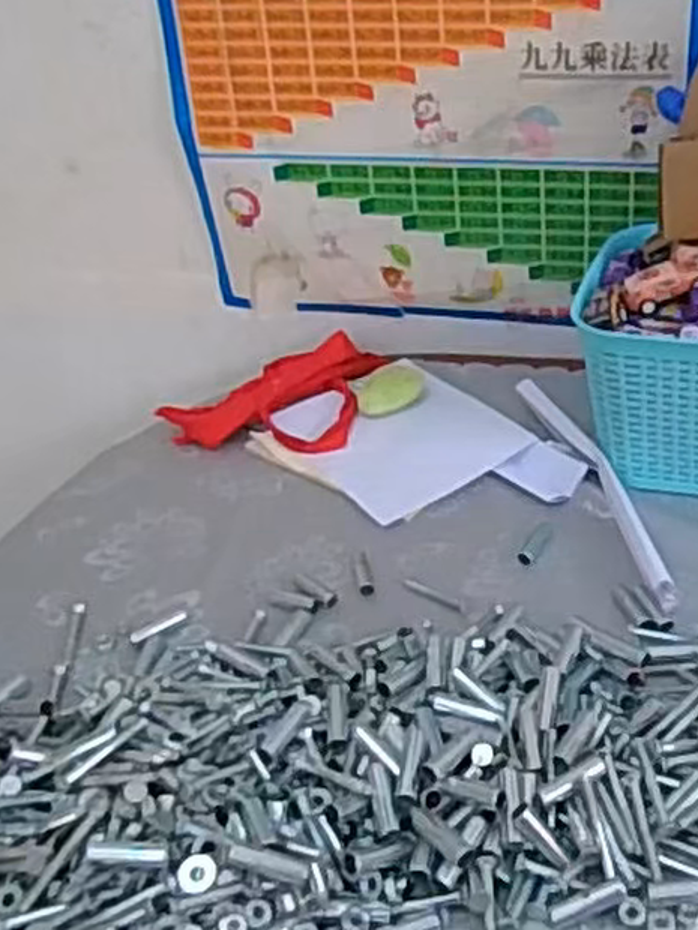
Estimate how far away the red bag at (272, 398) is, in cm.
95.2
